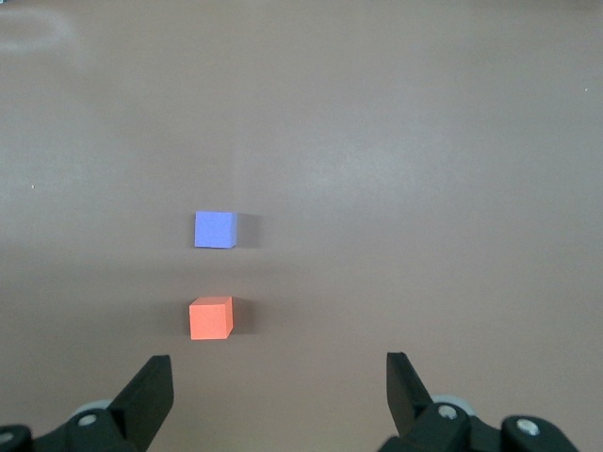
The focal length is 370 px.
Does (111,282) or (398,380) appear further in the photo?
(111,282)

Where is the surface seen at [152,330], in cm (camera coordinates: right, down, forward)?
(-28.8, 19.5, 68.9)

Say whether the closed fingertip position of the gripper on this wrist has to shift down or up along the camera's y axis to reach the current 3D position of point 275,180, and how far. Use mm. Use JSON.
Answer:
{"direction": "up", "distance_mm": 146}

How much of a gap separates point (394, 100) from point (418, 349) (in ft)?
1.53

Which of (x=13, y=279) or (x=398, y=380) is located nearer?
(x=398, y=380)

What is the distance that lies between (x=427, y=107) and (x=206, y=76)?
40.4 centimetres

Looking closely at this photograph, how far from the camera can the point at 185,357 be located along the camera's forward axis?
69.2 centimetres

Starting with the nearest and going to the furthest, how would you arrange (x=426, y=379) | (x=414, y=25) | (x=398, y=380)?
(x=398, y=380), (x=414, y=25), (x=426, y=379)

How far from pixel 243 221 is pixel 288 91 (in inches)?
9.86

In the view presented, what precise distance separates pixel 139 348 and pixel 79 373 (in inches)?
5.07

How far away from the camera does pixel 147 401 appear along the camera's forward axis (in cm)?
12.5

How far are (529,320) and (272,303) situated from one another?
1.601 feet

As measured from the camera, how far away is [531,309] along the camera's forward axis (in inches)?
26.92

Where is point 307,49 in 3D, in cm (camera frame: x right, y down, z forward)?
(0.7, -32.1, 65.5)

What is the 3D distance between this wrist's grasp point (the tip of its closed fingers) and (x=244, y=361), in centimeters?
57.3

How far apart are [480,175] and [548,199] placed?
0.444 feet

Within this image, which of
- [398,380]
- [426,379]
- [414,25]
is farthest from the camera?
[426,379]

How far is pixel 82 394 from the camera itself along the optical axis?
0.70 m

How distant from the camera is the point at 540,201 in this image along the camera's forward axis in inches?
26.40

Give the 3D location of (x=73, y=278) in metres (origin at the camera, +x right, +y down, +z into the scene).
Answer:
(-0.437, 0.096, 0.683)

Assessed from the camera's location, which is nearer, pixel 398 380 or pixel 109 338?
pixel 398 380

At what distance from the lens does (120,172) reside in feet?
2.20

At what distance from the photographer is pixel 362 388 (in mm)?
695

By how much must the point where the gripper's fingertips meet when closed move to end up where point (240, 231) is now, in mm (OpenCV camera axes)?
(-106, -53, 513)

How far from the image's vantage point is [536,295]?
68.2cm

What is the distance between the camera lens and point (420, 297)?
68.3 centimetres

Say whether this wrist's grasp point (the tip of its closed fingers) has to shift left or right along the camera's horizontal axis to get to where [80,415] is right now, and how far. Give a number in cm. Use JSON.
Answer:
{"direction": "left", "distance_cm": 5.5}
